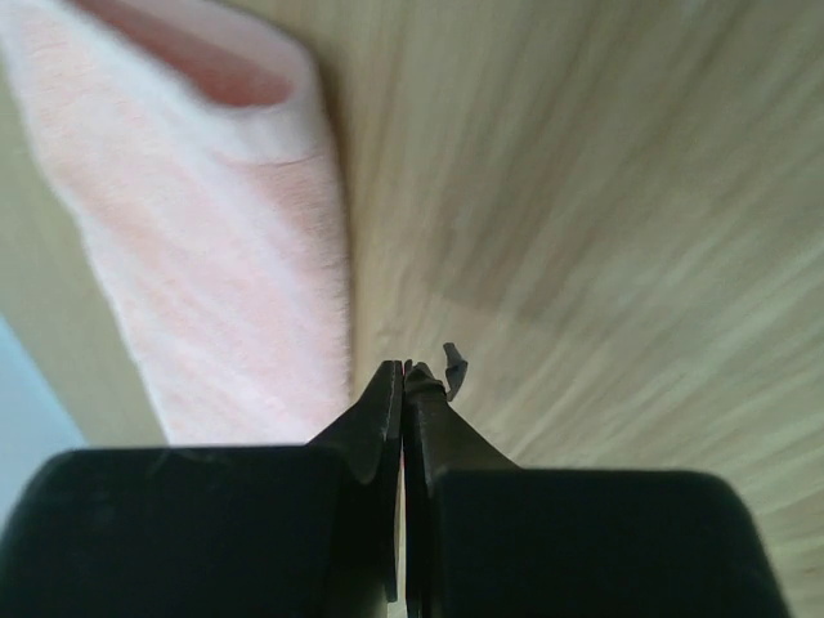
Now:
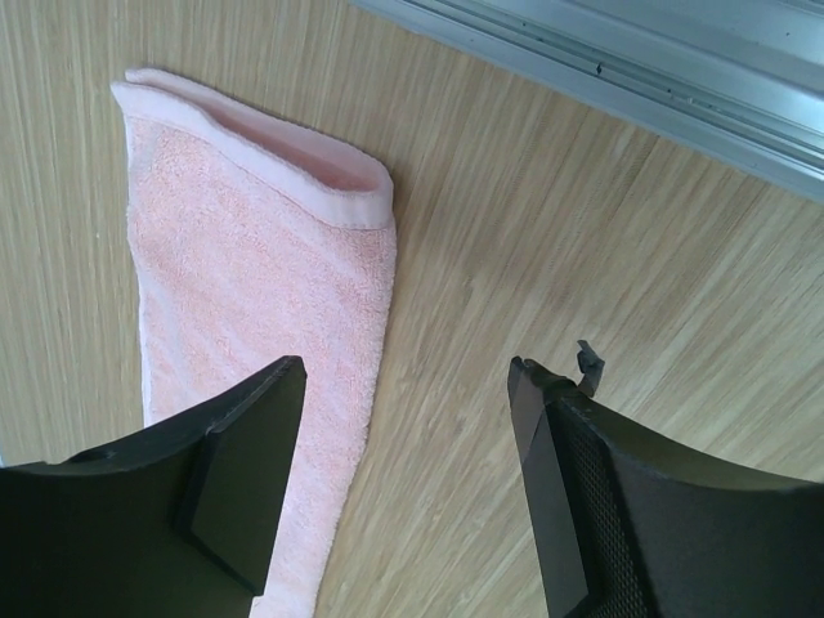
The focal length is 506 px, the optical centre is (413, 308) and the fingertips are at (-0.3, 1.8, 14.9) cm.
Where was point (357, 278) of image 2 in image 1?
[286, 231]
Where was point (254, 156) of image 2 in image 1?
[114, 52]
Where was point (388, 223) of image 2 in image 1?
[315, 148]
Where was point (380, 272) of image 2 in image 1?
[317, 219]
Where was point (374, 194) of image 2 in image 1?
[281, 109]
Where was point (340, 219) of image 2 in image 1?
[241, 151]
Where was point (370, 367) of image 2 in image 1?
[335, 325]
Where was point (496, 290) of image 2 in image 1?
[490, 233]
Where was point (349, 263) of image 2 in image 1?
[272, 211]
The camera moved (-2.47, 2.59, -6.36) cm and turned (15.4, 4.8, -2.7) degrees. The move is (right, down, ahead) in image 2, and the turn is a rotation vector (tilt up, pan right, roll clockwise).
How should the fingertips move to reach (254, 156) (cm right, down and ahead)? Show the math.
Match in image 1: (114, 52)
Lens distortion: small
With the camera's turn undone = (114, 52) rotated by (-15.4, -4.8, 2.7) degrees = (95, 184)
Parallax in x = 95 - 254 = -159 px
Pixels from centre = 95 - 413 = -318 px
Depth = (focal length * move right - pixels from centre * move ahead) / parallax = (506 * (-2.47) - (-318) * (-6.36)) / (-159) = (-1249.82 - 2022.48) / (-159) = -3272.3 / (-159) = 20.6 cm
Right of the camera = (x - centre x) * depth / focal length = (254 - 413) * 20.6 / 506 = -6.5 cm
Down from the camera = (y - centre y) * depth / focal length = (156 - 308) * 20.6 / 506 = -6.2 cm
Offset = (right, down, depth) - fingertips = (-6.5, -6.2, 20.6) - (-0.3, 1.8, 14.9) = (-6.2, -8.0, 5.7) cm
Between the fingers? no
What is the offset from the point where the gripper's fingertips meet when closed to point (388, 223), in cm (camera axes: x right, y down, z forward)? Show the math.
Match in image 1: (315, 148)
Lens distortion: small
With the camera's turn undone = (315, 148) rotated by (-15.4, -4.8, 2.7) degrees = (280, 282)
Parallax in x = 280 - 388 = -108 px
Pixels from centre = 280 - 413 = -133 px
Depth = (focal length * move right - pixels from centre * move ahead) / parallax = (506 * (-2.47) - (-133) * (-6.36)) / (-108) = (-1249.82 - 845.88) / (-108) = -2095.7 / (-108) = 19.4 cm
Right of the camera = (x - centre x) * depth / focal length = (388 - 413) * 19.4 / 506 = -1.0 cm
Down from the camera = (y - centre y) * depth / focal length = (223 - 308) * 19.4 / 506 = -3.3 cm
Offset = (right, down, depth) - fingertips = (-1.0, -3.3, 19.4) - (-0.3, 1.8, 14.9) = (-0.7, -5.1, 4.5) cm
Between the fingers? no
